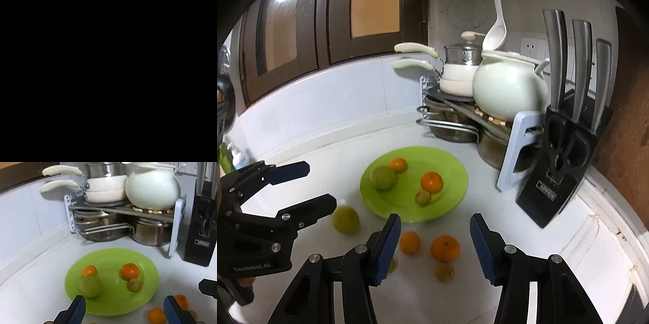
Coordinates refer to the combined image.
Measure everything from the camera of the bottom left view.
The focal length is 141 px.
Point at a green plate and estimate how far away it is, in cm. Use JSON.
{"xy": [144, 298], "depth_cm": 27.5}
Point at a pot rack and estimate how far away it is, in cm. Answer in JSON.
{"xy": [124, 209], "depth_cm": 38.4}
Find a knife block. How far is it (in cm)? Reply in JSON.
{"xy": [205, 234], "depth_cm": 32.8}
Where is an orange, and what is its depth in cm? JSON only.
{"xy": [156, 316], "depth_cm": 23.0}
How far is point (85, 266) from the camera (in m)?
0.368
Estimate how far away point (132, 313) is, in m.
0.267
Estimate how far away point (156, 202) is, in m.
0.329
